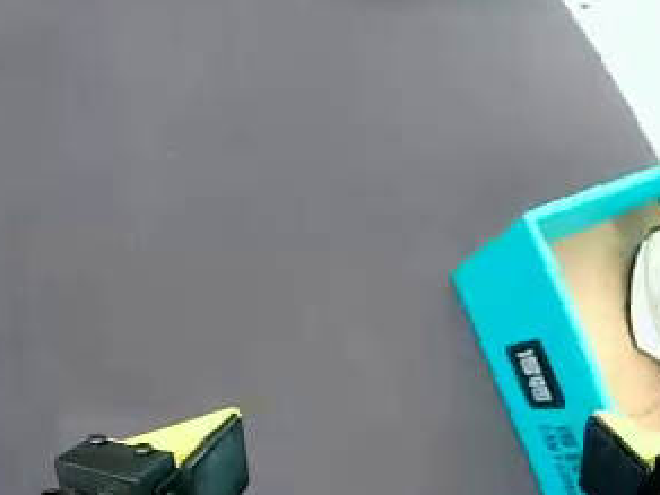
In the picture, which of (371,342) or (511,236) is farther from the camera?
(371,342)

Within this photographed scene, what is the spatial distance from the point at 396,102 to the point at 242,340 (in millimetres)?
271

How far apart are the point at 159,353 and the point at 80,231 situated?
13.2cm

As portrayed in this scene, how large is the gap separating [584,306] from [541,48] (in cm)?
32.7

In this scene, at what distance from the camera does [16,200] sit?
15.23 inches

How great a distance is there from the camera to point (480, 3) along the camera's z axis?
20.65 inches

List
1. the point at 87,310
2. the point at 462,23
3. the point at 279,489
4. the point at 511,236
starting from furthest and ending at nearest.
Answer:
the point at 462,23 → the point at 87,310 → the point at 279,489 → the point at 511,236

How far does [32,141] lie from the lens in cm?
40.5

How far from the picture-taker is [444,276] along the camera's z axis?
0.41 meters

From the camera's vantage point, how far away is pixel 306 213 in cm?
41.4

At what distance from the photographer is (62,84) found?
0.43 metres

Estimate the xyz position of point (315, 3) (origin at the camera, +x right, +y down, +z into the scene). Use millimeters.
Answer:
(-26, -275, 491)

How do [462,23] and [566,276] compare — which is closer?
[566,276]

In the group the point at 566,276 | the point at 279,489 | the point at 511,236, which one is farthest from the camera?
the point at 566,276

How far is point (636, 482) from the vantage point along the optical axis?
0.07 m

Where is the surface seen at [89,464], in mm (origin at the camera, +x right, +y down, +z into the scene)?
(-47, 39, 74)

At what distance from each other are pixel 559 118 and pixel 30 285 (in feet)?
1.87

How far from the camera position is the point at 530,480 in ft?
1.18

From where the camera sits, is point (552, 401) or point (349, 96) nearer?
point (552, 401)

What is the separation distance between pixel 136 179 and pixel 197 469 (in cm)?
36.4

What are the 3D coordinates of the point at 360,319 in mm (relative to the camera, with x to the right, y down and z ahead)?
(25, 60, 391)

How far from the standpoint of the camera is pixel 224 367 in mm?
368

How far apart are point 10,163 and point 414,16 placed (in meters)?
0.47
